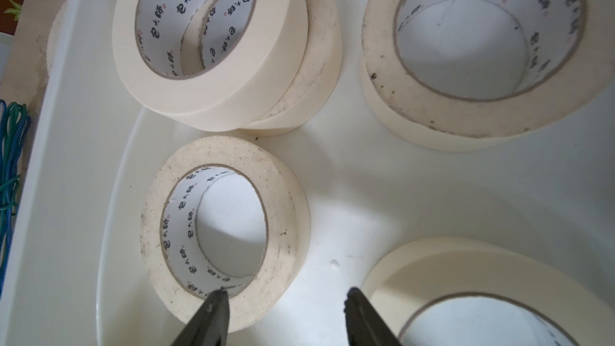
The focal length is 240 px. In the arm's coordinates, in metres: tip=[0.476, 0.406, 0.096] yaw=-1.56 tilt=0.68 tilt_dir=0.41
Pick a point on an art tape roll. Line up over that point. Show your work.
Art tape roll: at (185, 277)
Where the gripper would land: (316, 262)
Gap right in the image ≈ -0.085 m
Gap up in the image ≈ -0.009 m
Image right, in the arm's axes = (cos(yaw), sin(yaw)) = (cos(-1.56), sin(-1.56)) = (0.011, -1.000)
Image up, in the arm's axes = (-sin(yaw), cos(yaw)) = (1.000, 0.011)
Move = gap right × image right + gap up × image up = -0.085 × (0.011, -1.000) + (-0.009) × (1.000, 0.011) = (-0.010, 0.085) m
New position = tip + move = (0.476, 0.406) + (-0.010, 0.085) = (0.466, 0.491) m
Length of the move = √((-0.010)² + 0.085²) = 0.086 m
Already lined up (within 0.02 m)? 0.086 ≥ 0.02, so no
